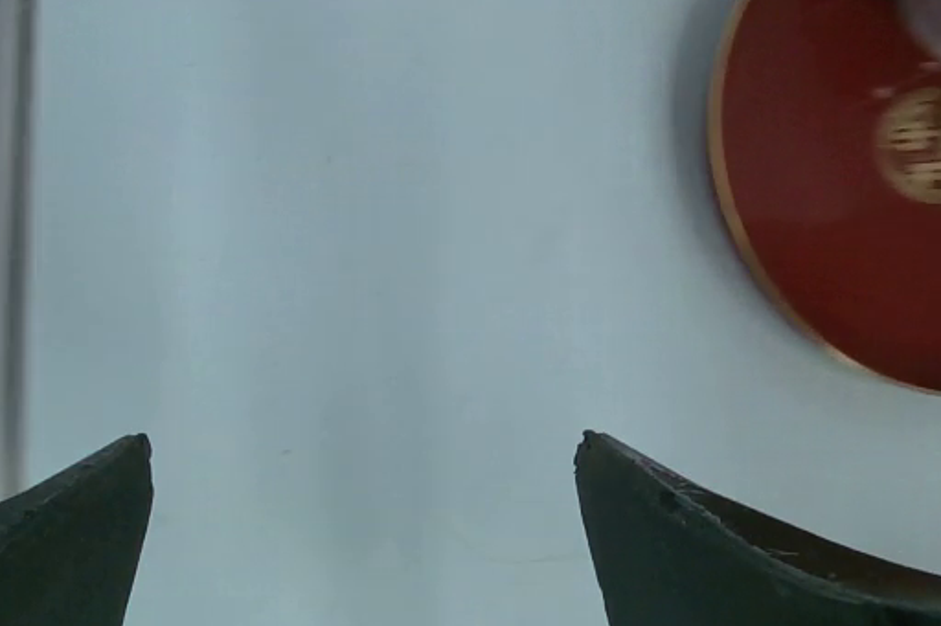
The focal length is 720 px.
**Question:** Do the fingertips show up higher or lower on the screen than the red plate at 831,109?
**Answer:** lower

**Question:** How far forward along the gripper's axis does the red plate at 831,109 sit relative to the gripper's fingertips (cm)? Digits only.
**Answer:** 30.4

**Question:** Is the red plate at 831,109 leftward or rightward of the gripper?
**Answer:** right

